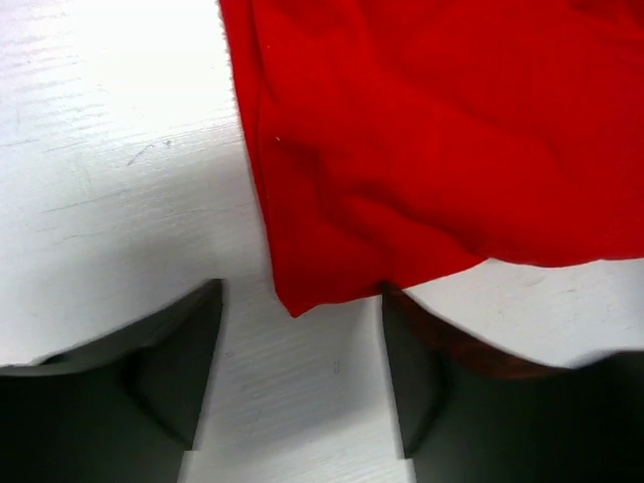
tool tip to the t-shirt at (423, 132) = 7.5 cm
